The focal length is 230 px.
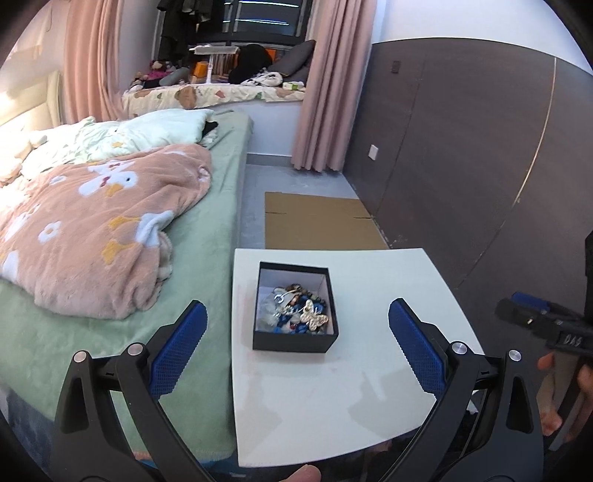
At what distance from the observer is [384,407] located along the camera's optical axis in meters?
0.235

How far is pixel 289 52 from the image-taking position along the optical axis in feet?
5.163

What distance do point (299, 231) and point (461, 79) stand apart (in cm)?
115.0

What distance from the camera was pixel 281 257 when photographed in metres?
0.436

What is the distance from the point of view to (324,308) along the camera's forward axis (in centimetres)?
32.0

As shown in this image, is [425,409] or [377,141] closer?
[425,409]

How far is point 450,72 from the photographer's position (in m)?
0.651

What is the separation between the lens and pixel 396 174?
1.183 meters

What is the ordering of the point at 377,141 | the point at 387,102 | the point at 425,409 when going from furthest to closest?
1. the point at 377,141
2. the point at 387,102
3. the point at 425,409

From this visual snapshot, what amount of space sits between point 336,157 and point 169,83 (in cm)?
175.1

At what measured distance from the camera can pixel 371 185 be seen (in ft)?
4.817

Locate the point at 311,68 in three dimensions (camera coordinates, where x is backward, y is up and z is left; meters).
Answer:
(-1.287, 1.201, -0.105)

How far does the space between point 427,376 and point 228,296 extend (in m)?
0.344

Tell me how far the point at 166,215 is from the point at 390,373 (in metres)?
0.486

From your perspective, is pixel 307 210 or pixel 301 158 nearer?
pixel 307 210

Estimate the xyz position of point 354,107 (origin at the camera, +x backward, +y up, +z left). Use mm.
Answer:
(-1513, 1004, -443)

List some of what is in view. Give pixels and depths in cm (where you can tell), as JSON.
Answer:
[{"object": "green sheet", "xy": [208, 237], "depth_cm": 44.8}, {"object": "white table", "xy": [333, 400], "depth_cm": 24.4}, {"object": "dark panelled wall", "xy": [463, 148], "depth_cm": 69.4}, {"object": "pink blanket", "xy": [92, 222]}, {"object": "small black box", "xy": [292, 339], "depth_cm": 26.4}]

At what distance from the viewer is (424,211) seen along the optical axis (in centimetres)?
96.1
